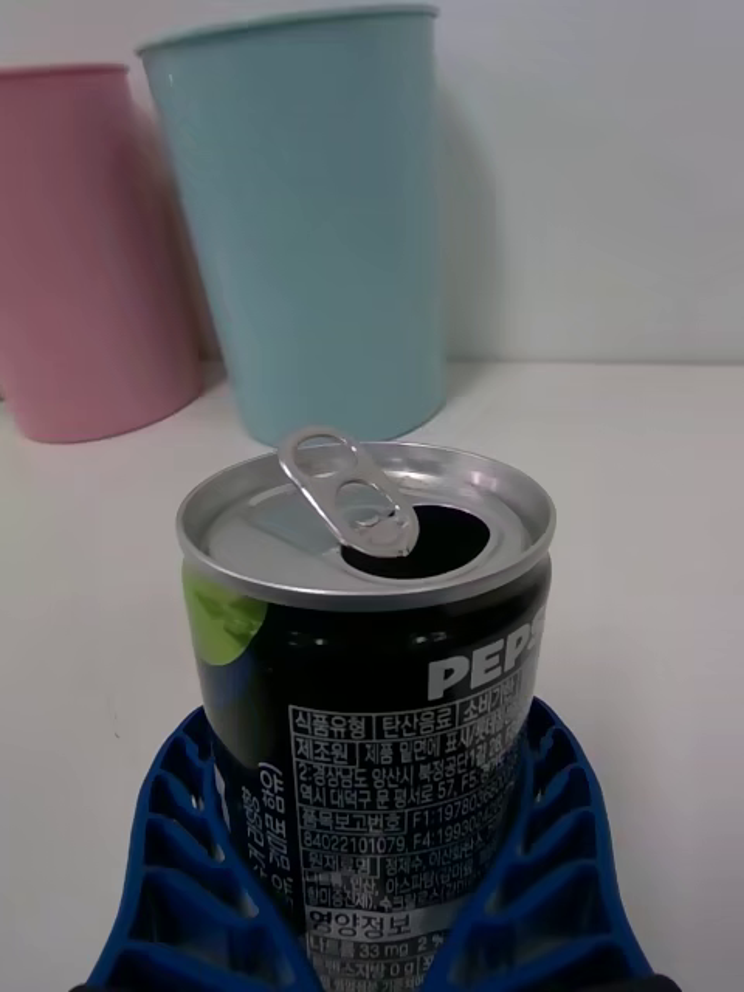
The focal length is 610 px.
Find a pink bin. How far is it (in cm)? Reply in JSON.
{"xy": [93, 312], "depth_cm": 40.4}
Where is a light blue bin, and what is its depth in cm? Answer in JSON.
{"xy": [309, 194], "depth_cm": 30.8}
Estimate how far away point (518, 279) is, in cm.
44.4
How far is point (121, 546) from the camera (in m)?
0.320
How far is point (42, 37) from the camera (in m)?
0.446
